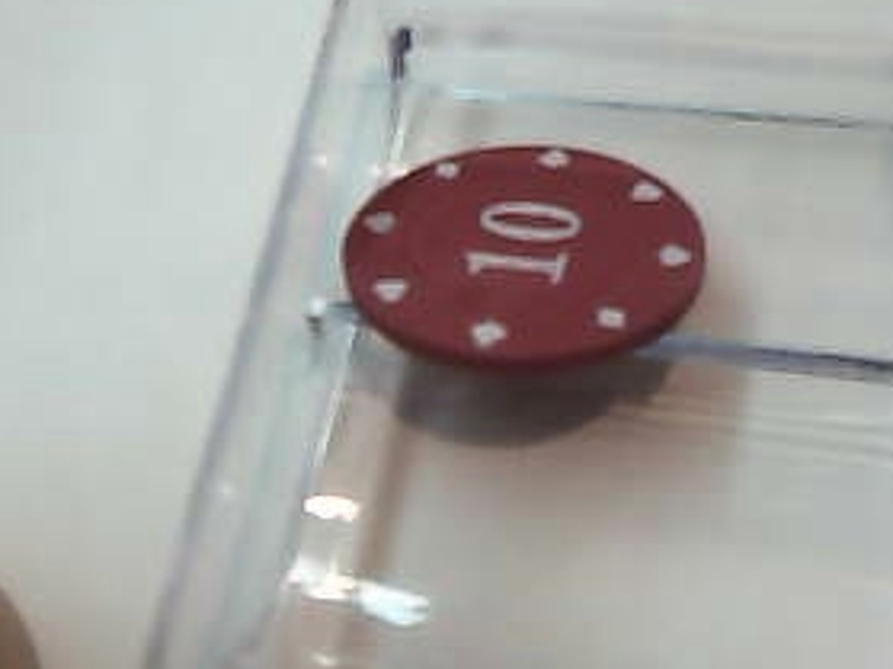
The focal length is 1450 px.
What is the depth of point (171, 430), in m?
0.16
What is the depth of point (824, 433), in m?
0.15
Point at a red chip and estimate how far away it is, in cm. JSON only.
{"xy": [500, 257], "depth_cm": 15.0}
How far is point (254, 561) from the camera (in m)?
0.15
